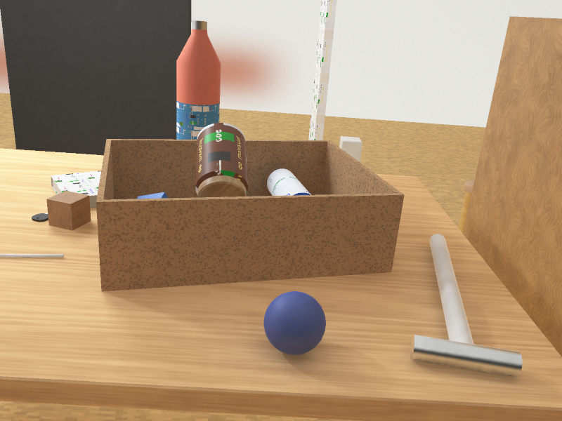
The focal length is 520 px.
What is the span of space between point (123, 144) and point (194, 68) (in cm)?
23.0

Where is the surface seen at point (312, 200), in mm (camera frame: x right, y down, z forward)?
(42, -13, 687)

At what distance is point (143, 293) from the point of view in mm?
660

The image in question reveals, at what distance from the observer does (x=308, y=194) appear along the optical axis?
83.7 centimetres

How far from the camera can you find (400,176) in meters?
1.221

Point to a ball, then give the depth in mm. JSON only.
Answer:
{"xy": [294, 323], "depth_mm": 531}

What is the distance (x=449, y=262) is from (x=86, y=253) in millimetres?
521

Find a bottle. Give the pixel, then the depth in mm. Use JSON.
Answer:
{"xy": [197, 84], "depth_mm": 1025}

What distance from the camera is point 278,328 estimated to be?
0.535m

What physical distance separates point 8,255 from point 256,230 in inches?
13.64

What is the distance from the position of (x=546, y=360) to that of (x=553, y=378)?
33 mm

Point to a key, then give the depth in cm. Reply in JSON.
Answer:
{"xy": [40, 217], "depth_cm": 84.5}

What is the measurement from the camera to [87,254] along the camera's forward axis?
29.45 inches

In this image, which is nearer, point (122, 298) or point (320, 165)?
point (122, 298)

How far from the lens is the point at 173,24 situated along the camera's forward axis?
1.872m

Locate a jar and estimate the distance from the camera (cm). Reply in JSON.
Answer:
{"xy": [221, 162], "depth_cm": 72.3}

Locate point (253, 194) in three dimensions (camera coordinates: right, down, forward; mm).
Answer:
(-52, -31, 980)

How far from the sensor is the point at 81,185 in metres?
0.946

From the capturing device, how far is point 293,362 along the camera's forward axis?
0.554 m

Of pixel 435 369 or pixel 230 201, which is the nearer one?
pixel 435 369
